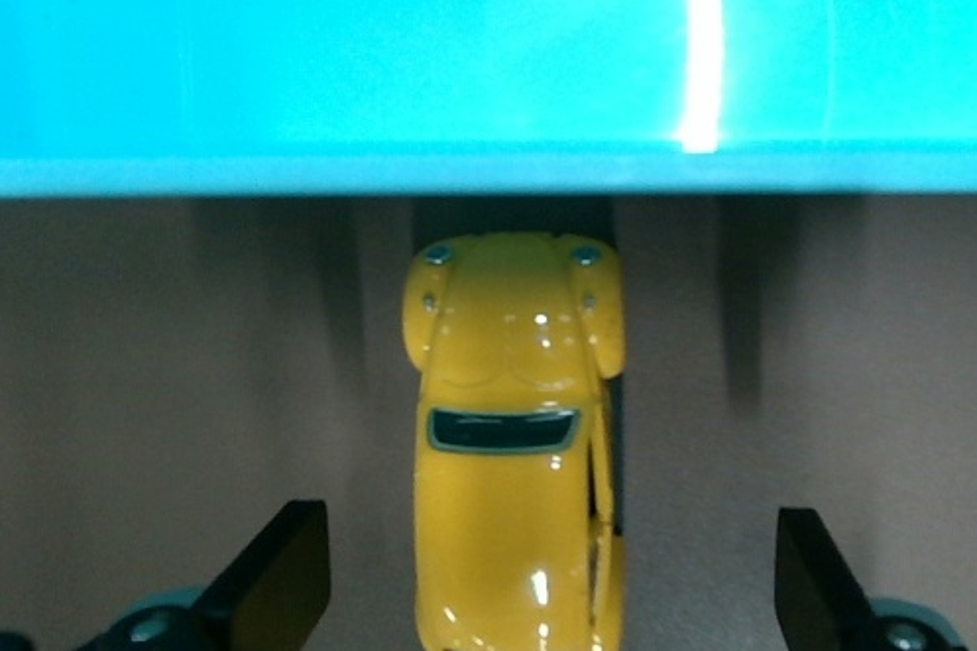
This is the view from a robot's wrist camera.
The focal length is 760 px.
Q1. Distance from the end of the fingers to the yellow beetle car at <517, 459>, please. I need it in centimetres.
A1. 2.8 centimetres

